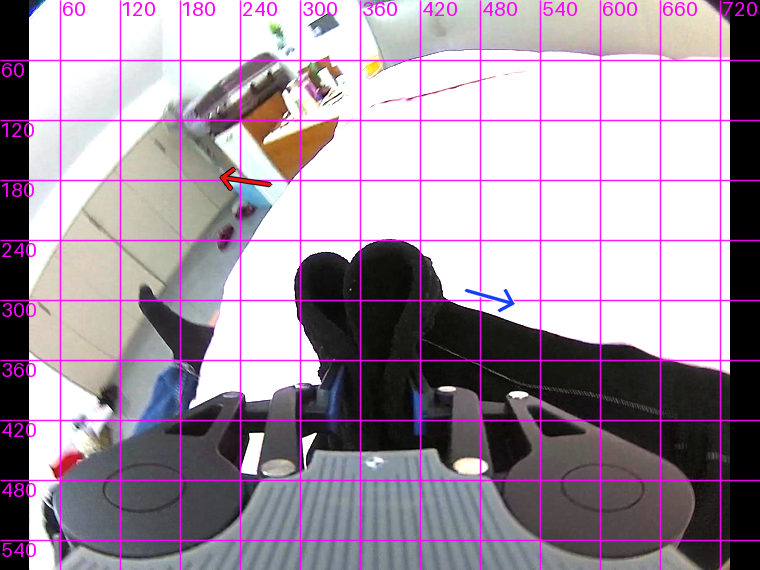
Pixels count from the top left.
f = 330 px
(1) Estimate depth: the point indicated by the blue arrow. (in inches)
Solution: ~12.8 inches.
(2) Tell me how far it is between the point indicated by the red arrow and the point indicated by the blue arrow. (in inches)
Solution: ~128.6 inches.
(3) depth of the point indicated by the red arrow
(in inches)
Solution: ~112.2 inches.
